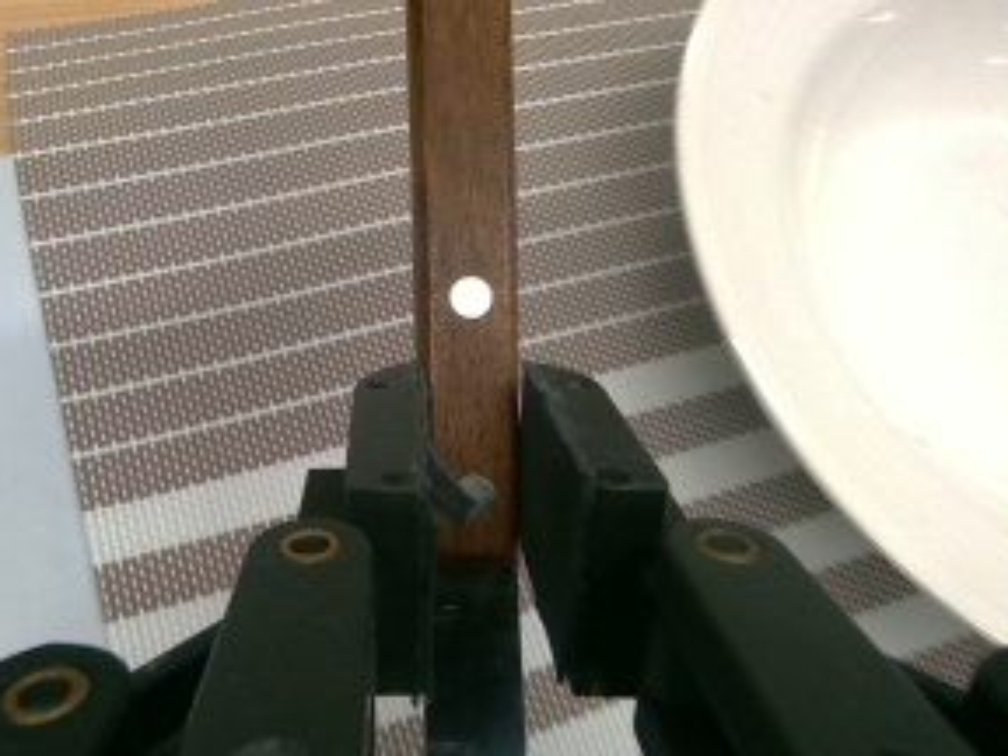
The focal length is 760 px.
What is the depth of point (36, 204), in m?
0.174
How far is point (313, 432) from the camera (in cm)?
16.4
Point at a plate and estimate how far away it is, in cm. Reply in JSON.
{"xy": [908, 131], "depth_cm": 19.8}
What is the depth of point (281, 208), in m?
0.181
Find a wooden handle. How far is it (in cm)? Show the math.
Location: (463, 358)
Edge pixels: (416, 282), (514, 280)
Apparent size = √((514 − 416)² + (282 − 280)²) = 98 px
True size ≈ 1.3 cm
Depth = focal length × true size ÷ apparent size = 760 × 1.3 ÷ 98 = 10.1 cm
